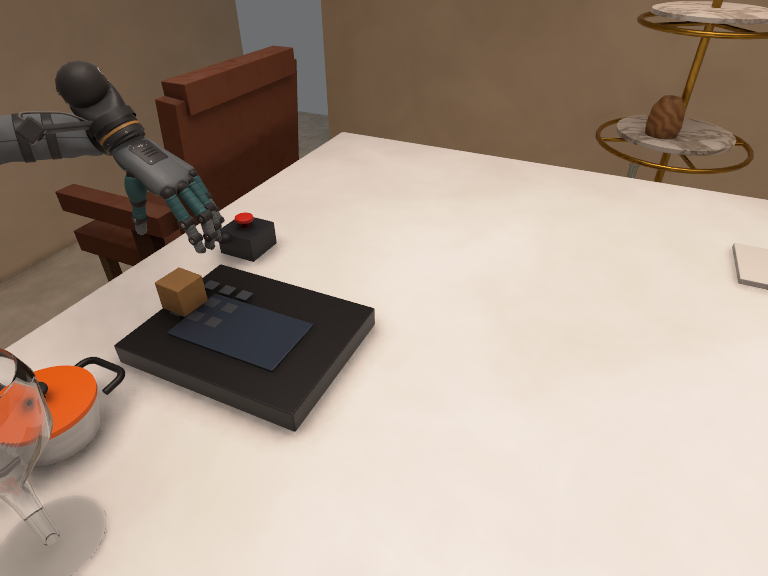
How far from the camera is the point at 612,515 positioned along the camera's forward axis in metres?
0.57

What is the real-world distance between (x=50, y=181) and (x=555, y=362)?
244.9 centimetres

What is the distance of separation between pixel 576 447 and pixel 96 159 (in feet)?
8.66

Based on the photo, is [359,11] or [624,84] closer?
[624,84]

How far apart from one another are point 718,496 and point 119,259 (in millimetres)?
1542

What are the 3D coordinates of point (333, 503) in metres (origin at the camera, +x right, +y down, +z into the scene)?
(-0.058, 0.246, 0.583)

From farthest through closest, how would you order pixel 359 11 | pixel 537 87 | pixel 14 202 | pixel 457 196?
pixel 359 11 > pixel 537 87 > pixel 14 202 > pixel 457 196

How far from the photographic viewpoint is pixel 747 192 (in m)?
2.41

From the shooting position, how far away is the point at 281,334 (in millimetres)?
759

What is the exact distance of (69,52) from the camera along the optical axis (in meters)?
2.27

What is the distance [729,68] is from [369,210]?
1.98 m

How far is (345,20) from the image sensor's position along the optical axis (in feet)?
9.12

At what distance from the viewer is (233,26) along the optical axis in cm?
313.8

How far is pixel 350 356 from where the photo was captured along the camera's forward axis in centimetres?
77.3

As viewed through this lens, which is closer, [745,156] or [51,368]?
[51,368]

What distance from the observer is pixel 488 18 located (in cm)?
247.8

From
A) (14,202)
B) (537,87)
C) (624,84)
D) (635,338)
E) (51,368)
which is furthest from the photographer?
(537,87)

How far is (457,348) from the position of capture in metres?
0.79

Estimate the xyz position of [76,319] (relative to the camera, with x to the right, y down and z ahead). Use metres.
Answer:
(-0.512, 0.052, 0.851)

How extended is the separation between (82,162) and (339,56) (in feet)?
4.79

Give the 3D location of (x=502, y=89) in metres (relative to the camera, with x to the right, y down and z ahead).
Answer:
(0.608, -1.019, 2.627)

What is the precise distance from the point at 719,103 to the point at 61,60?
291.3 cm
